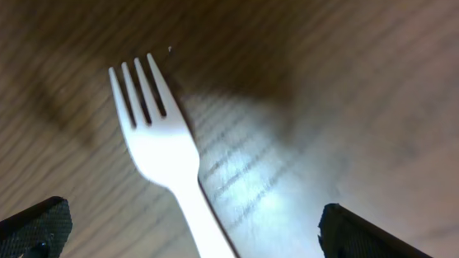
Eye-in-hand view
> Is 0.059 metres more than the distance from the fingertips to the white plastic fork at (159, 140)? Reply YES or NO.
YES
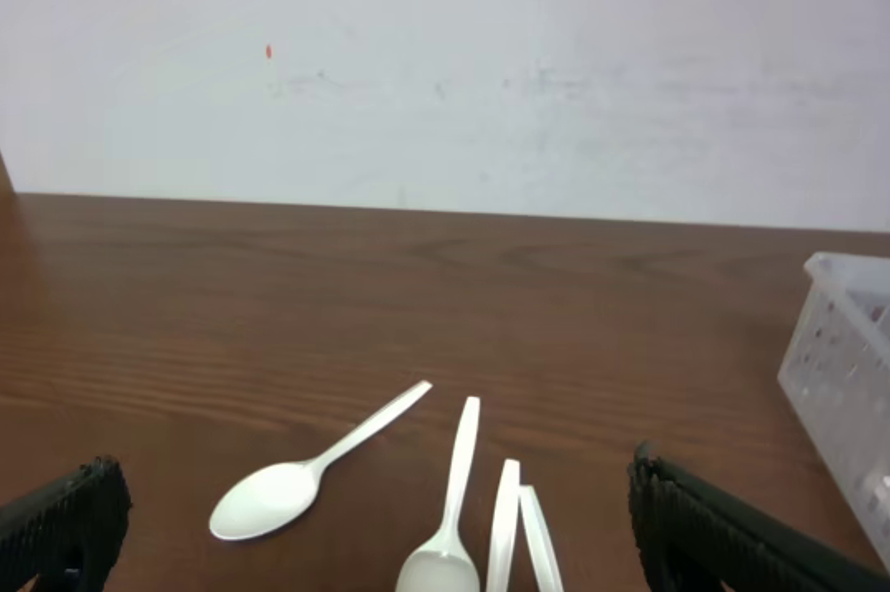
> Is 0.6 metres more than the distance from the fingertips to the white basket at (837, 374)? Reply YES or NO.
YES
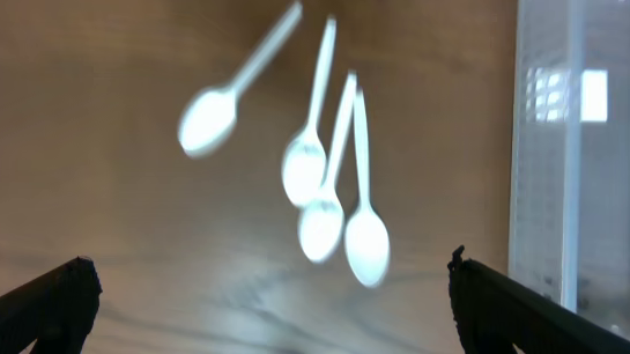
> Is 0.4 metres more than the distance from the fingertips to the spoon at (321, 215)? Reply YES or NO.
YES
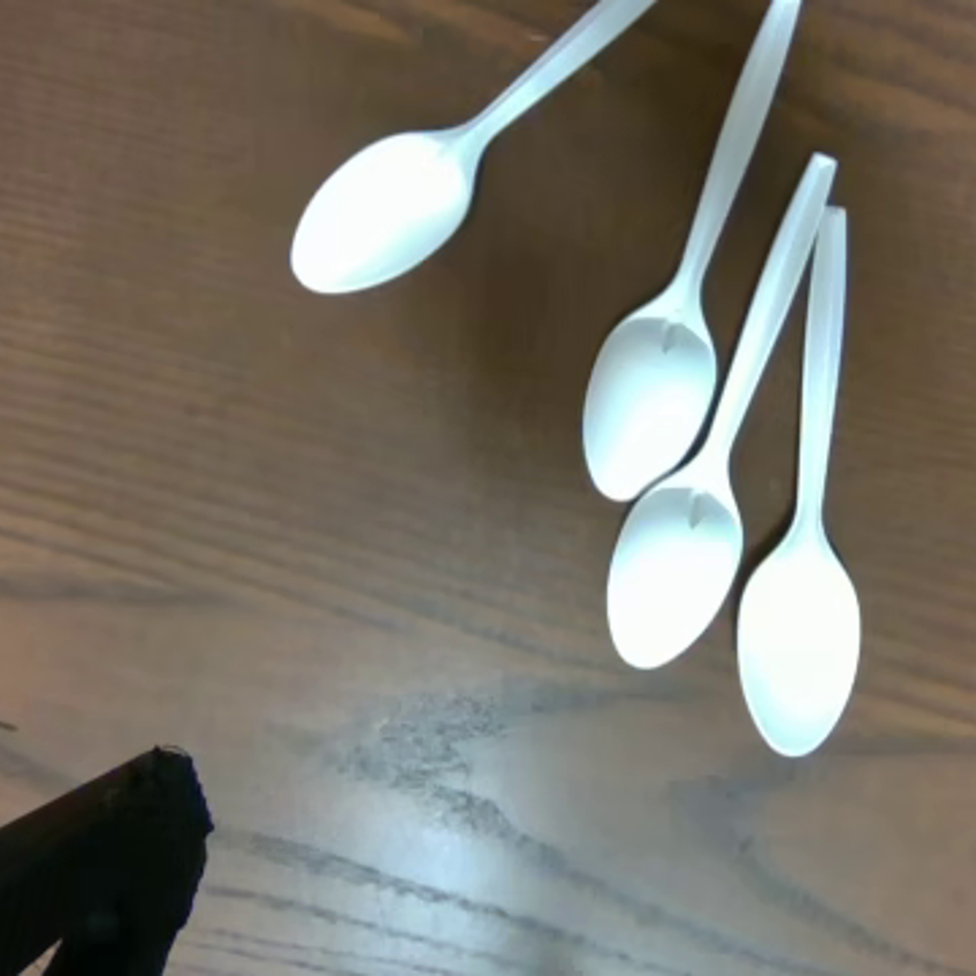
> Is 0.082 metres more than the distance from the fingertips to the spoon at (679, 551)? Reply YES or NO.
NO
